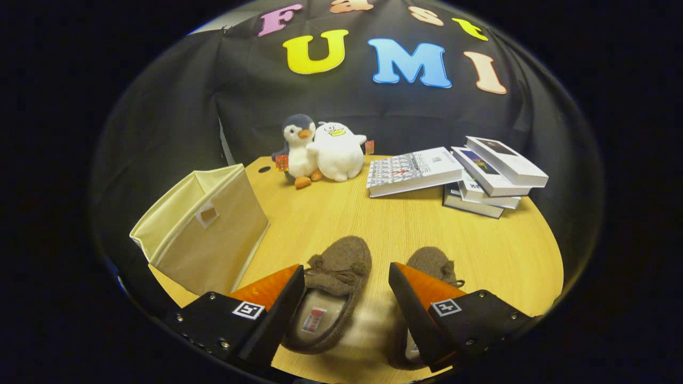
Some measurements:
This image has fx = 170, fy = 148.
Query: Distance from camera: which is greater, pixel (325, 207) or pixel (459, 233)?
Result: Probably pixel (325, 207).
Query: nearer the camera? pixel (251, 160) or pixel (377, 152)
Result: It looks like pixel (377, 152) is nearer.
Query: Where in the image do you see a round wooden table, and how far from the camera (in centimeters)?
Result: (374, 223), 37.0 cm
Query: Ranking the cream fabric storage box and pixel (432, 306) by distance from the camera, which comes out farther?
Result: The more distant is the cream fabric storage box.
